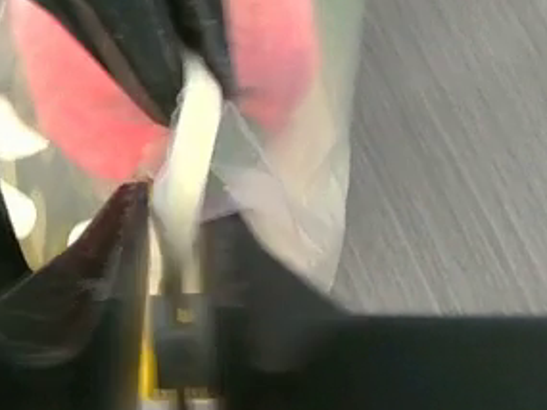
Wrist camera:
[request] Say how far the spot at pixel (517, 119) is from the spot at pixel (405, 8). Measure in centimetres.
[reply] That's roughly 8.0cm.
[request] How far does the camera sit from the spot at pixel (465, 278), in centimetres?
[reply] I'd estimate 38.8cm.
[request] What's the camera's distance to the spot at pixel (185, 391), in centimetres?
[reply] The camera is 11.6cm from the spot at pixel (185, 391).
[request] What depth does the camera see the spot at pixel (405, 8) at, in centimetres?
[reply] 38.7cm or so.
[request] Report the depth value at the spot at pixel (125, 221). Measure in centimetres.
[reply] I'd say 11.8cm.
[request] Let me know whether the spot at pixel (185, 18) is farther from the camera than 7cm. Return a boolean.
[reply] true
